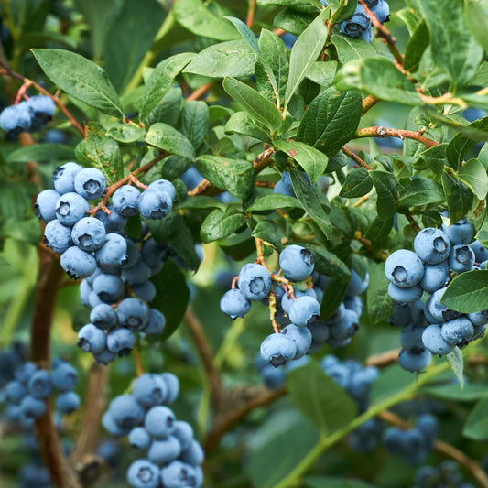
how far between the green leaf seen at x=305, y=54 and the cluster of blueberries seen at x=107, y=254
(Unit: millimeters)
126 millimeters.
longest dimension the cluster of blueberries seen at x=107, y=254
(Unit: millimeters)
88 millimeters.
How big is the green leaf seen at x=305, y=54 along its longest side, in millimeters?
49 millimeters.
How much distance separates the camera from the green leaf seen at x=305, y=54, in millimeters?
443 millimeters.
